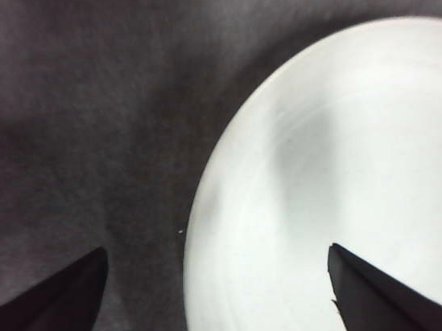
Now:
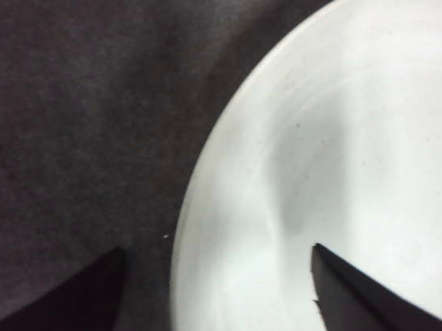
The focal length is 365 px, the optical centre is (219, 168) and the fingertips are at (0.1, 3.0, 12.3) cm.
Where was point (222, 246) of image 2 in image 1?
[227, 239]
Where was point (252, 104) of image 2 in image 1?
[249, 124]
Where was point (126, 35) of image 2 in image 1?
[152, 73]
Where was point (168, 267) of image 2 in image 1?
[182, 258]
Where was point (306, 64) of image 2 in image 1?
[292, 93]
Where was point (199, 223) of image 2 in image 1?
[207, 220]
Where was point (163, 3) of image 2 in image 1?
[180, 48]
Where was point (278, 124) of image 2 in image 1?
[273, 140]
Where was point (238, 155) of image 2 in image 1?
[239, 164]
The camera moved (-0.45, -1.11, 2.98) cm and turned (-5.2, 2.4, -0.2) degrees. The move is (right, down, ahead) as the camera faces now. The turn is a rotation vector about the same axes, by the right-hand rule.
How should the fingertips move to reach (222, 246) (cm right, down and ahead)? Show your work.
Match in image 1: (227, 239)
Lens distortion: small
Corrected for the turn = (227, 239) rotated by (5.2, -2.4, 0.2) degrees = (212, 205)
Parallax in y = 205 - 246 = -41 px
Pixels from centre = 205 - 168 = 37 px
Depth = (focal length · move down - pixels from centre · move ahead) / parallax = (365 · (-1.11) - 37 · 2.98) / (-41) = (-405.15 - 110.26) / (-41) = -515.41 / (-41) = 12.6 cm
Right of the camera = (x - centre x) · depth / focal length = (222 - 219) · 12.6 / 365 = 0.1 cm
Down from the camera = (y - centre y) · depth / focal length = (246 - 168) · 12.6 / 365 = 2.7 cm
Offset = (right, down, depth) - fingertips = (0.1, 2.7, 12.6) - (0.1, 3.0, 12.3) = (0.0, -0.3, 0.3) cm
Is that point where the fingertips would close? yes
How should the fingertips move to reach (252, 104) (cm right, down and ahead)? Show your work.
Match in image 1: (249, 124)
Lens distortion: small
Corrected for the turn = (249, 124) rotated by (5.2, -2.4, 0.2) degrees = (234, 90)
Parallax in x = 234 - 252 = -18 px
Pixels from centre = 234 - 219 = 15 px
Depth = (focal length · move right - pixels from centre · move ahead) / parallax = (365 · (-0.45) - 15 · 2.98) / (-18) = (-164.25 - 44.7) / (-18) = -208.95 / (-18) = 11.6 cm
Right of the camera = (x - centre x) · depth / focal length = (252 - 219) · 11.6 / 365 = 1.0 cm
Down from the camera = (y - centre y) · depth / focal length = (104 - 168) · 11.6 / 365 = -2.0 cm
Offset = (right, down, depth) - fingertips = (1.0, -2.0, 11.6) - (0.1, 3.0, 12.3) = (0.9, -5.0, -0.7) cm
Is that point where the fingertips would close? no
